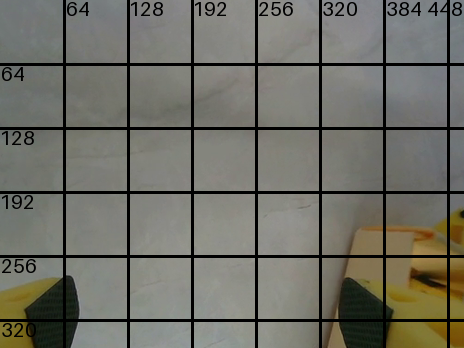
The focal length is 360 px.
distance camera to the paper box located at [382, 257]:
191 millimetres
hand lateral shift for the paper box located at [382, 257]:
93 millimetres to the right
